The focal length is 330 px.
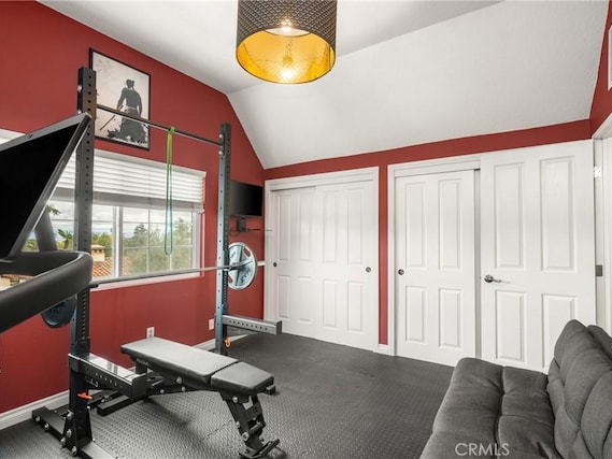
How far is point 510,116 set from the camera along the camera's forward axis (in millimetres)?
3056

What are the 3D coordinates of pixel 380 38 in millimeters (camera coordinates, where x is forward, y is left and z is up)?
(2757, -603, 1571)

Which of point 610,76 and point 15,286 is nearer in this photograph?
point 15,286

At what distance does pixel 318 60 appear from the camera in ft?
5.97

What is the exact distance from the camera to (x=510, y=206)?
10.1 feet

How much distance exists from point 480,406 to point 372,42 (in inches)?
107

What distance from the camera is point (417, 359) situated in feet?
11.5

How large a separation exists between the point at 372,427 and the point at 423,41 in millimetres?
2915

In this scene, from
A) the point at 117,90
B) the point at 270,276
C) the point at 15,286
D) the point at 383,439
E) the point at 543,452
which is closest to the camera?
the point at 15,286

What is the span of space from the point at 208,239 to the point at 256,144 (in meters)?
1.46

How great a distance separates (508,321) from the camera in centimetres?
305

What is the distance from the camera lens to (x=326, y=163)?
4.12m

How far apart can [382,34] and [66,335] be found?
3.37 m

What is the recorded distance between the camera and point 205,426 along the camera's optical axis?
2.17 metres

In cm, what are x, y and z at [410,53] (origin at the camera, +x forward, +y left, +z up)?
(282, -87, 148)

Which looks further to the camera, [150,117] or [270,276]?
[270,276]

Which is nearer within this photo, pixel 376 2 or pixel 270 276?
pixel 376 2

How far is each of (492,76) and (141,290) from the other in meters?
3.53

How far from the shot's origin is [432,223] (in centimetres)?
348

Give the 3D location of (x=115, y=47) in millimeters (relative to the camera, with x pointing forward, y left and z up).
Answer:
(2726, 1605, 1530)

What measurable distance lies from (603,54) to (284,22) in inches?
96.0

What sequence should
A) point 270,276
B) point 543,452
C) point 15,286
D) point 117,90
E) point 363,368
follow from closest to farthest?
point 15,286 → point 543,452 → point 117,90 → point 363,368 → point 270,276

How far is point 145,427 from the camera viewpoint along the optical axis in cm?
214
